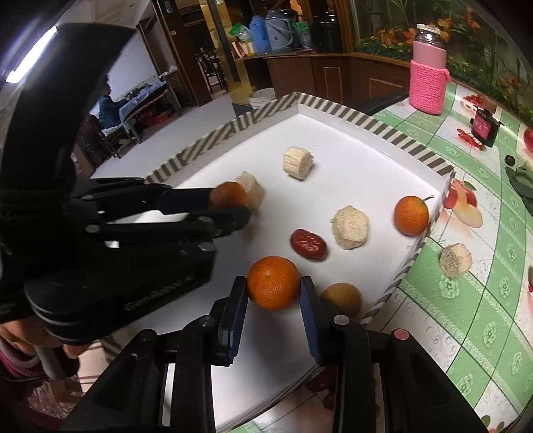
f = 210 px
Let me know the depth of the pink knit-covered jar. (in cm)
Approx. 23.3 centimeters

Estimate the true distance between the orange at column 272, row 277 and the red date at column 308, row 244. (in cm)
Approx. 4.4 centimeters

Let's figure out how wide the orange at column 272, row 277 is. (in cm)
Approx. 2.9 centimeters

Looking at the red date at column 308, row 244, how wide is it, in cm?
Approx. 1.8 centimeters

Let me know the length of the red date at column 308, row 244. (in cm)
Approx. 2.9 centimeters

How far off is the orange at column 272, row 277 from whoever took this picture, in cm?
Approx. 10.6 centimeters

